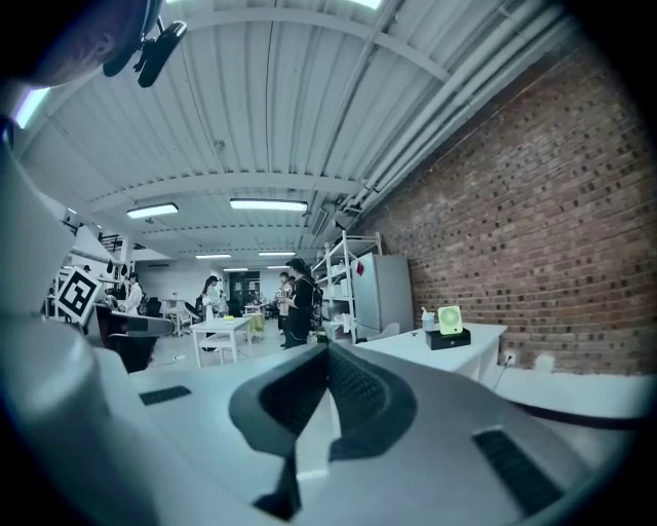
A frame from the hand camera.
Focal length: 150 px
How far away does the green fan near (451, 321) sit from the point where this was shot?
about 0.77 m
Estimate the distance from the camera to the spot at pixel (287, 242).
about 4.78 m
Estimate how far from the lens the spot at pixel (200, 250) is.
about 4.15 m
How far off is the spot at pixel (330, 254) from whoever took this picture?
about 3.03 m
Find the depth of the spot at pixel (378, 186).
about 2.03 m
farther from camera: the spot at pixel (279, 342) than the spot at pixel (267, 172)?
yes
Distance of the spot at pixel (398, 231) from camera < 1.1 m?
no
